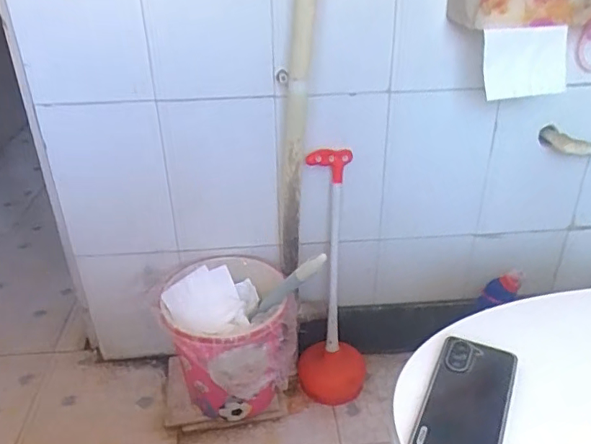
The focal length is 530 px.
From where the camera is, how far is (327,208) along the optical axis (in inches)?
39.21

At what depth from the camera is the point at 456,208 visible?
1.02 metres

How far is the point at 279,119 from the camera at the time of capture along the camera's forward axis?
928 millimetres

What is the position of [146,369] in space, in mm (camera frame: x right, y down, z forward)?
(-323, 319, 1143)

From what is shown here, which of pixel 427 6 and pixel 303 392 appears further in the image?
pixel 303 392

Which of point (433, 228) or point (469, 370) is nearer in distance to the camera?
point (469, 370)

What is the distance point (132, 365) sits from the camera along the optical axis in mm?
1159

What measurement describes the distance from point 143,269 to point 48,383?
1.184ft

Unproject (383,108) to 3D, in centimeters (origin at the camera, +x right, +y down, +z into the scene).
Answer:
(15.2, -19.6, 91.0)

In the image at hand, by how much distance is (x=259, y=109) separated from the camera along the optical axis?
3.059 ft

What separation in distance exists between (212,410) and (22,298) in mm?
672

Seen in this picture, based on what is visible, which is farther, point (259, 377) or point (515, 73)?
point (259, 377)

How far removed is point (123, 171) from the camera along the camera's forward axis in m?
1.10

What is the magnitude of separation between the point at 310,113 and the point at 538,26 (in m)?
0.36

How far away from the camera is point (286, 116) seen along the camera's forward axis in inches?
35.75

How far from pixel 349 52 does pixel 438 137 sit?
0.764 feet

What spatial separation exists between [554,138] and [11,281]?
1.35m

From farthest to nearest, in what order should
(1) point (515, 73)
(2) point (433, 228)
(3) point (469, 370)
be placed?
(2) point (433, 228), (1) point (515, 73), (3) point (469, 370)

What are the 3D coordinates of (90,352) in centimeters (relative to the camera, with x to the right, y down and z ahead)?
(-46.3, 29.4, 119.0)

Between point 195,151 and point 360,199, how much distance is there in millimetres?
329

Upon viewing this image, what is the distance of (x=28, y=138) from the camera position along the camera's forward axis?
1559 millimetres

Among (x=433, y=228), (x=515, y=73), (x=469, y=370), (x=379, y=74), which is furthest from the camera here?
(x=433, y=228)

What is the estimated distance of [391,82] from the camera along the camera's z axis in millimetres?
926
